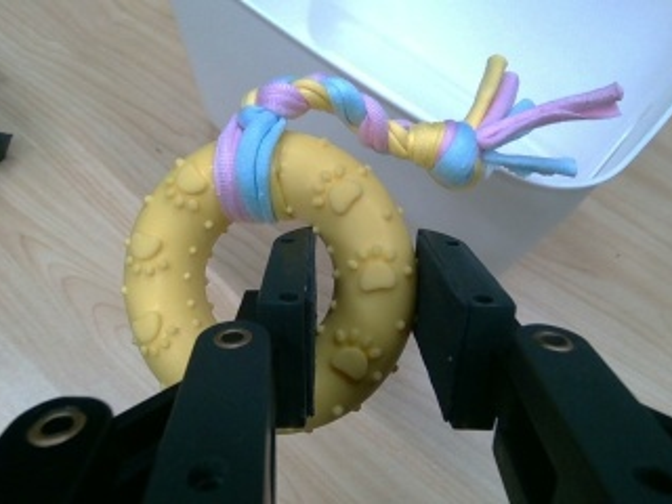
Say the depth of the surface at (87,221). I need it in centimeters. Format: JSON
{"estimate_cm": 30.7}

What is the Euclidean distance between the surface at (326,385) and the surface at (87,221)? I need it in centimeters. Format: JSON
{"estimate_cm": 27.5}

Work out how far the surface at (295,402) is from the camera's viewpoint. I need it in centimeters. Format: JSON
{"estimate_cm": 7.9}

Can you measure the surface at (295,402) to the surface at (215,255)? I need it in centimeters. Format: JSON
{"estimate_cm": 23.5}

checking depth order, the surface at (179,215) or the surface at (616,22) nearer the camera? Format: JSON
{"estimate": "surface at (179,215)"}

